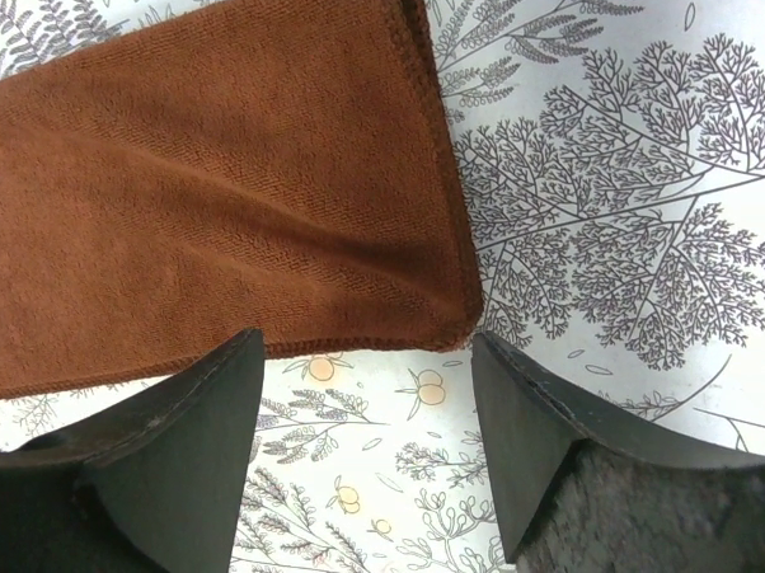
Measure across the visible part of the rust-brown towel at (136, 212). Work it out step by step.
Actual size ≈ 14.5 cm
Edges: (117, 40), (155, 373)
Size in pixels = √((155 − 117)² + (373 − 40)²) = 335 px
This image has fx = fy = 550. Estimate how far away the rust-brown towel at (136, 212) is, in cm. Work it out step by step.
Depth = focal length × actual size / size in pixels = 550 × 14.5 / 335 = 23.8 cm
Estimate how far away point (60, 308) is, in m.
0.268
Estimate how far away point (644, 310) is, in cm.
18.7
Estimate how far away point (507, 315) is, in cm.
20.3
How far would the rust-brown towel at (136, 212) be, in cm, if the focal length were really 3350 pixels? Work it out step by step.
Depth = focal length × actual size / size in pixels = 3350 × 14.5 / 335 = 145.0 cm
